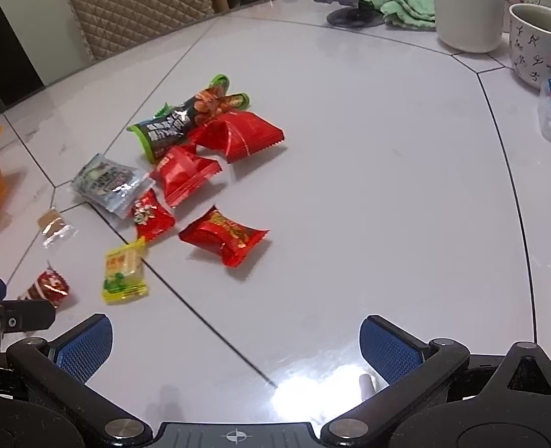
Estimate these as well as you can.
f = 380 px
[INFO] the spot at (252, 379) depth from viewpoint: 19cm
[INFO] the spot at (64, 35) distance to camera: 117cm
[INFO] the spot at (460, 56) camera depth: 36cm
